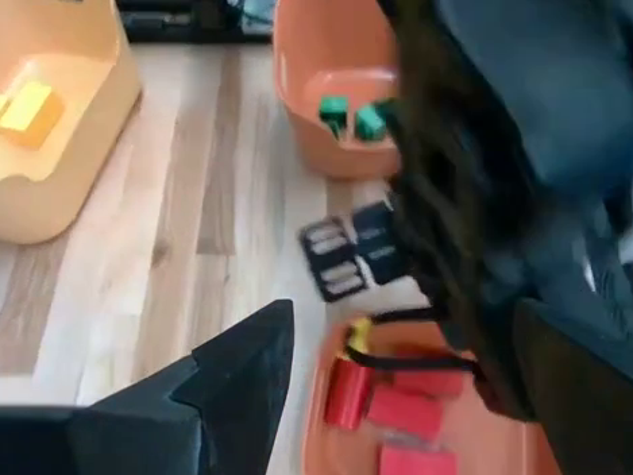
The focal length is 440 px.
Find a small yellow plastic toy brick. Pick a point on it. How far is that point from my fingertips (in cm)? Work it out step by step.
Where the fingertips would meet: pixel (401, 320), depth ≈ 10.9 cm
Small yellow plastic toy brick: pixel (31, 116), depth ≈ 46.8 cm
Forward = object depth - fingertip depth = 46.8 - 10.9 = 35.9 cm
Right of the fingertips ≈ -36.5 cm
Down from the fingertips ≈ -15.8 cm
Distance = √(forward² + right² + down²) = √(35.9² + (-36.5)² + (-15.8)²) = 53.6 cm
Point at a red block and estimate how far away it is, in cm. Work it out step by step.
Position in the image: (405, 412)
Edge pixels: (372, 401), (440, 423)
Size in pixels = √((440 - 372)² + (423 - 401)²) = 71 px
True size ≈ 5.8 cm
Distance = focal length × true size / size in pixels = 440 × 5.8 / 71 = 35.9 cm
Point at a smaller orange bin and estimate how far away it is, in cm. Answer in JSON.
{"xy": [498, 445], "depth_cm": 37.6}
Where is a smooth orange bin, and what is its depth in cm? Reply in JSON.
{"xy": [31, 82], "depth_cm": 52.0}
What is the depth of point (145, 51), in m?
0.554
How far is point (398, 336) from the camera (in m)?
0.374
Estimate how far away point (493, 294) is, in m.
0.156
